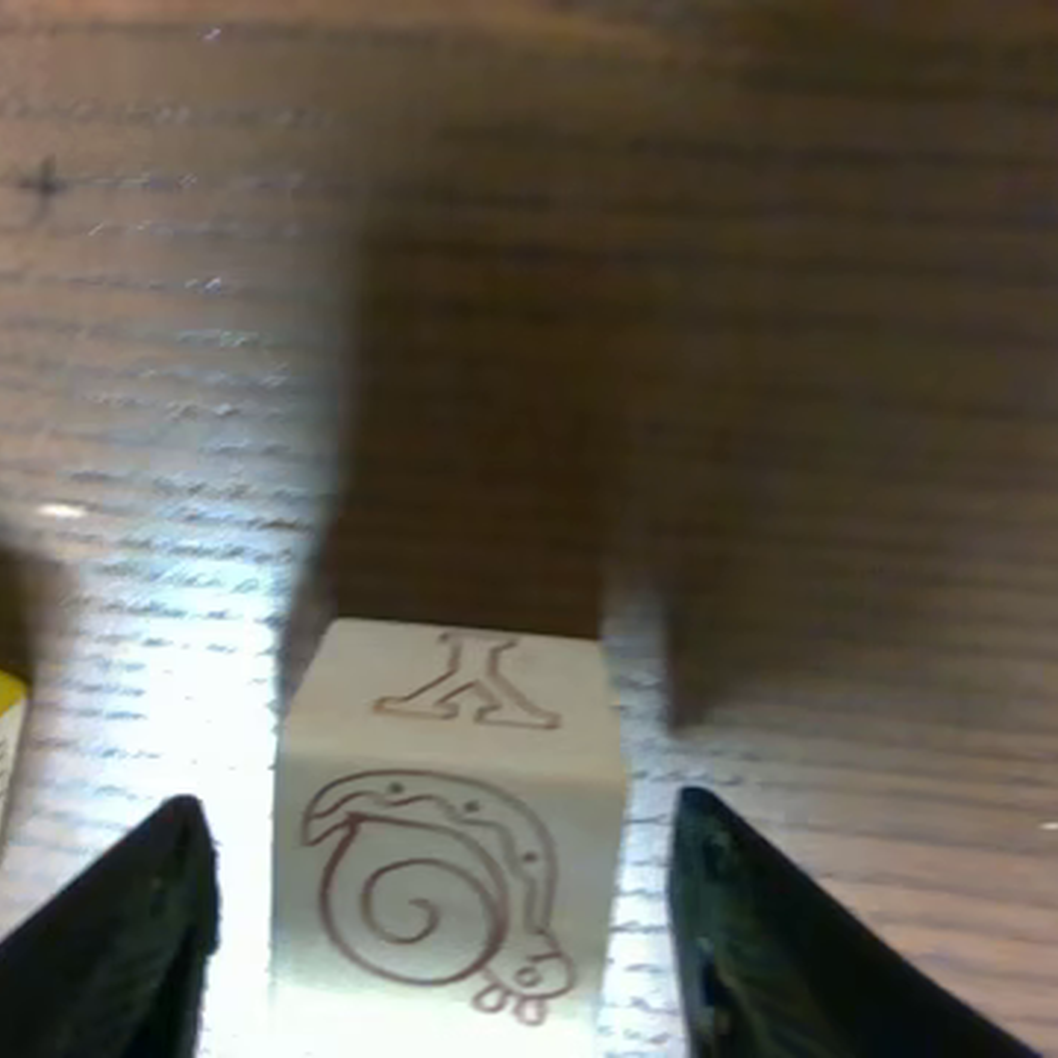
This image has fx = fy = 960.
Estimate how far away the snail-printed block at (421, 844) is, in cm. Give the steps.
Real size ≈ 3.1 cm
Edges: (276, 834), (616, 858)
Size in pixels = √((616 - 276)² + (858 - 834)²) = 341 px
Depth = focal length × real size / size in pixels = 960 × 3.1 / 341 = 8.7 cm
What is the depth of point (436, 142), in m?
0.095
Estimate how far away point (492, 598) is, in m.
0.106
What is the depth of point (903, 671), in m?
0.104
